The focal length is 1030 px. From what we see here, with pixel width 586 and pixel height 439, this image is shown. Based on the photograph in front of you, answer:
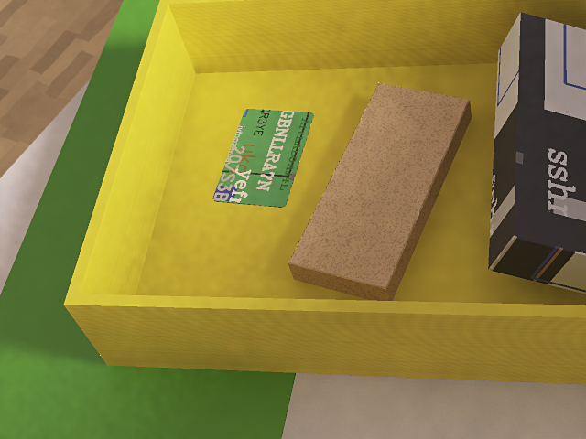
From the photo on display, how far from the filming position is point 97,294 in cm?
63.0

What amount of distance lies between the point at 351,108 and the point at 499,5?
0.415 ft

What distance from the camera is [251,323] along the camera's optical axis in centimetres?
58.8

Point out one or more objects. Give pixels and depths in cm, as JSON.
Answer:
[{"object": "box", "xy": [382, 193], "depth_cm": 66.9}]

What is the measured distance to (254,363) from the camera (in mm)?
629

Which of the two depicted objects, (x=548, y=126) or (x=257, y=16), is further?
(x=257, y=16)

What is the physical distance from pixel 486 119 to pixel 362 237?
13.7cm

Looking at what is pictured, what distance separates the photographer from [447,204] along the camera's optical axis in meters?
0.679

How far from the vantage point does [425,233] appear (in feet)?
2.195

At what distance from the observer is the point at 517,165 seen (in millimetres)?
596

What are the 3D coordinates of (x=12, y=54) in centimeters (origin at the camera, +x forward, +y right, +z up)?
(184.1, -50.0, 29.5)

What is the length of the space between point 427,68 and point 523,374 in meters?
0.261

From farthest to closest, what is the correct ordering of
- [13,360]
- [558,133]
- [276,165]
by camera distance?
[276,165], [13,360], [558,133]

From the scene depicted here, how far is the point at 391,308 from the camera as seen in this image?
1.827ft

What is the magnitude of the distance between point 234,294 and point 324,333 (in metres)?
0.104

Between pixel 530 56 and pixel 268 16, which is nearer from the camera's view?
pixel 530 56

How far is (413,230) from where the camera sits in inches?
25.60

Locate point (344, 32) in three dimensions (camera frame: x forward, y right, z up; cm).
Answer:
(74.1, 3.7, 13.4)
